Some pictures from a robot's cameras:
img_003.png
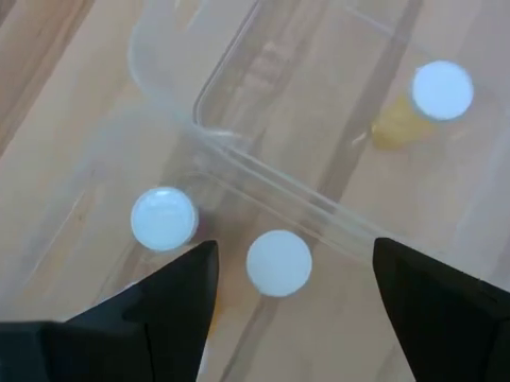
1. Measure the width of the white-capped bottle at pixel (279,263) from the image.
The white-capped bottle at pixel (279,263) measures 2.7cm across.
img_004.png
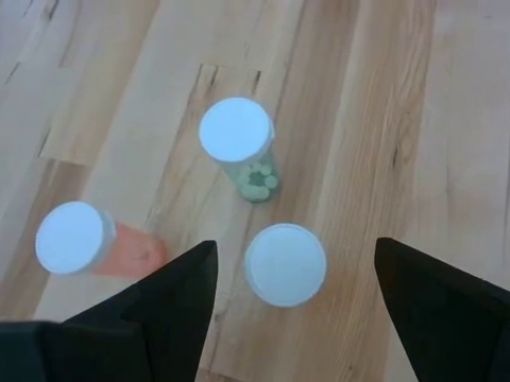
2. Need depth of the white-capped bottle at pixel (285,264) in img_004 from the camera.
The white-capped bottle at pixel (285,264) in img_004 sits 10.9cm from the camera.
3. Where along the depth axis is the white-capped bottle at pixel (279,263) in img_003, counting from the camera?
In camera coordinates, the white-capped bottle at pixel (279,263) in img_003 has a depth of 13.9cm.
